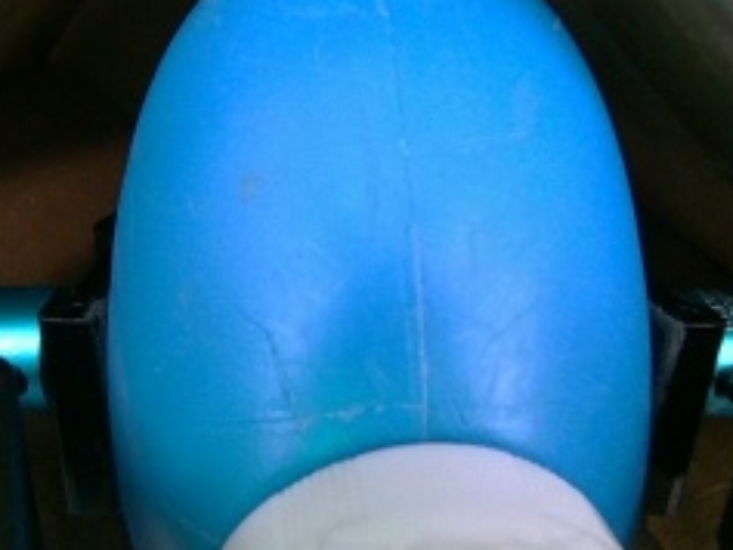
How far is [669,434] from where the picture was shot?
0.294 ft

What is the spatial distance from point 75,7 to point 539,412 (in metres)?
0.17

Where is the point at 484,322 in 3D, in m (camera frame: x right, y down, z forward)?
(0.011, 0.005, 0.068)

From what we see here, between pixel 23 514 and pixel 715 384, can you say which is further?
pixel 715 384

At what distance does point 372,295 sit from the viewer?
6.6cm

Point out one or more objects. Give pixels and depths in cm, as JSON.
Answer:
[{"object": "bottle", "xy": [378, 230], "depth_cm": 6.7}]

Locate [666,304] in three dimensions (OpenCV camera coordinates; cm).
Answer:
(3.9, 0.4, 9.3)

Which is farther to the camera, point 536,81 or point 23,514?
point 536,81

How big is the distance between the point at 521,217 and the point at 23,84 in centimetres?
15.2

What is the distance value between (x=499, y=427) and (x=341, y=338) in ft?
0.06

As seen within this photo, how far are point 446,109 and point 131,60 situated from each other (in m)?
0.15

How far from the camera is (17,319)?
7.9cm

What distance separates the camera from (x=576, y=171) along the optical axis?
0.07m

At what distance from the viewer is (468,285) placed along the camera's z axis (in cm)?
6.8

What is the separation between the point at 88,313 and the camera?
3.15 inches

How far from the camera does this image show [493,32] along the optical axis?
76mm

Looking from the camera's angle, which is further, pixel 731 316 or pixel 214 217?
pixel 731 316

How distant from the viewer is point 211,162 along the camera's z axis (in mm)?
69
